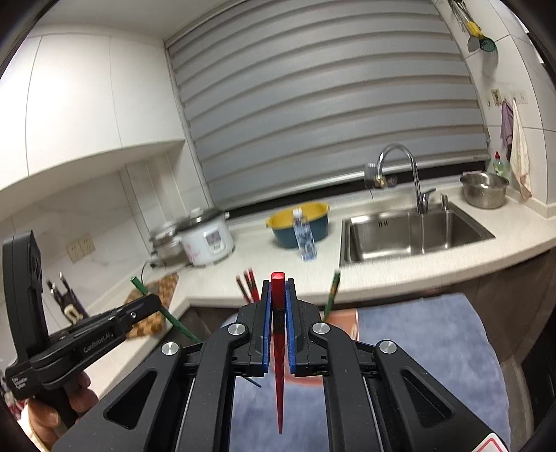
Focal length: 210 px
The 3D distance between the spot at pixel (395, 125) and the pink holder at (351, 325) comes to thirty-seven inches.
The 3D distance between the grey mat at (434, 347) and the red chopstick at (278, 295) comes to sixteen inches.
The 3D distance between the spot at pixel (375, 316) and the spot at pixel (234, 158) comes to forty inches.
